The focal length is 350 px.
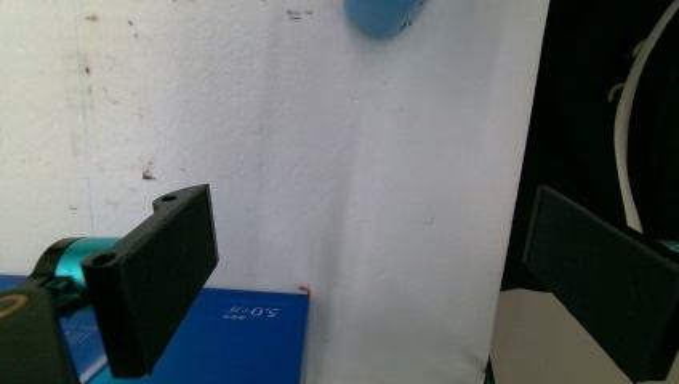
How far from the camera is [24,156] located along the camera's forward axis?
23.0cm

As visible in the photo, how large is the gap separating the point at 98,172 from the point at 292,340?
0.171 metres

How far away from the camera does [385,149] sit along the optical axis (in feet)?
0.776

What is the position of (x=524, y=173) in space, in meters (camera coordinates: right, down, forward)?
(0.178, -0.018, 0.333)

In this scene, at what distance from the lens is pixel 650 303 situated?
0.207ft

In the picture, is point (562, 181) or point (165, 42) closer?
point (165, 42)

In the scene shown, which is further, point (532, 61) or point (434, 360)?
point (434, 360)

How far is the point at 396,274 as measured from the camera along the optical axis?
254mm

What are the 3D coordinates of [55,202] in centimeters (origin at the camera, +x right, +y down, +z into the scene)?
(-19.5, 0.7, 23.6)

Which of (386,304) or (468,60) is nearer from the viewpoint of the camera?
(468,60)

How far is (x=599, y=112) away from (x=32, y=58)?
451 millimetres

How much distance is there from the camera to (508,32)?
224 millimetres

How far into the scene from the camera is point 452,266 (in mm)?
254

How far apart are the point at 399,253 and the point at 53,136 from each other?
0.247m

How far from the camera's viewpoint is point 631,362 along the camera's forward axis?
0.219 feet

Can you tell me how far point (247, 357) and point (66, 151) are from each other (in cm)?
18.2

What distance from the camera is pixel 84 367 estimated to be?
15.7 cm
